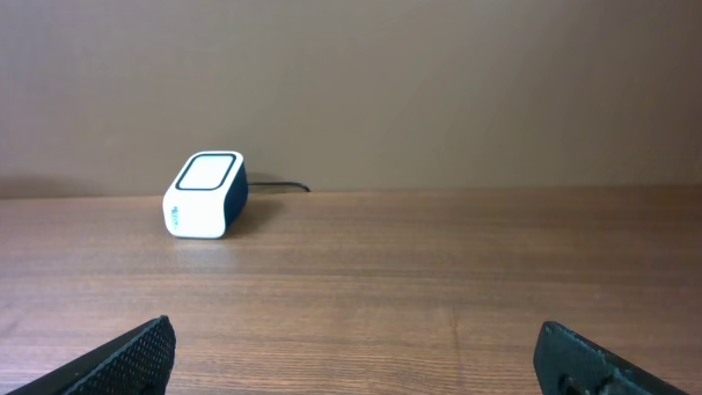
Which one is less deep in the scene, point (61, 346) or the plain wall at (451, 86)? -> point (61, 346)
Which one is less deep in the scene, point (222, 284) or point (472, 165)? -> point (222, 284)
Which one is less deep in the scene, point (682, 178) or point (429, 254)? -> point (429, 254)
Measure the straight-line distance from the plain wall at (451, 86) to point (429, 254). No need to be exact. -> 0.26 m
